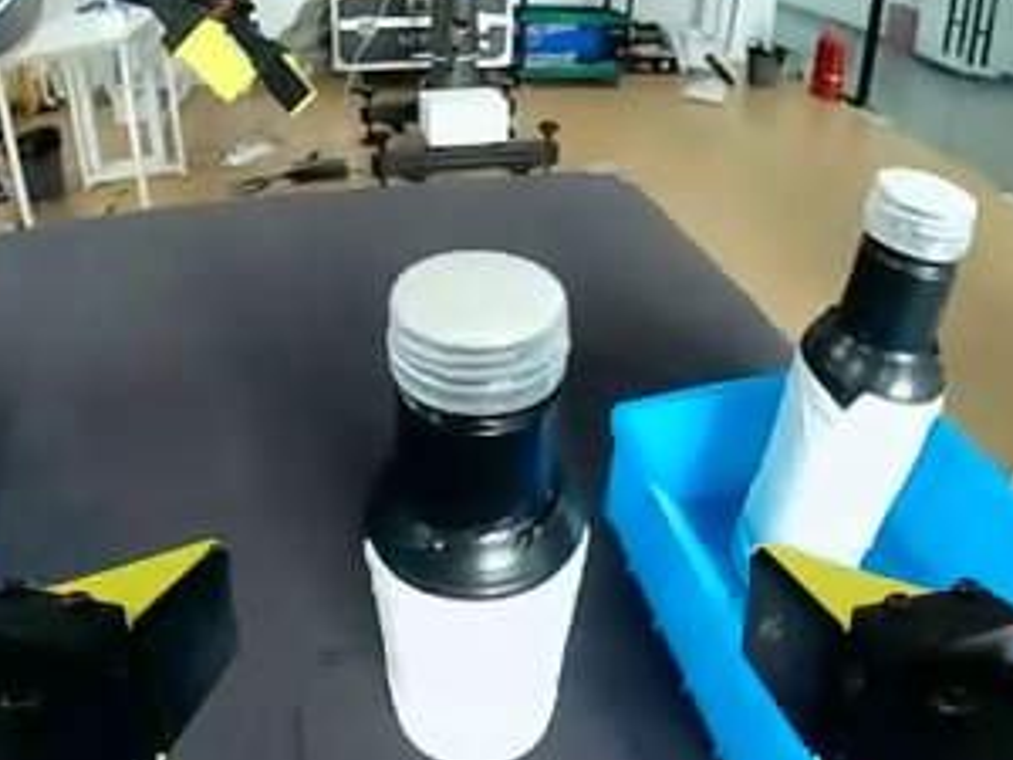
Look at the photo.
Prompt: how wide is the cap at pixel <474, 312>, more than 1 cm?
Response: yes

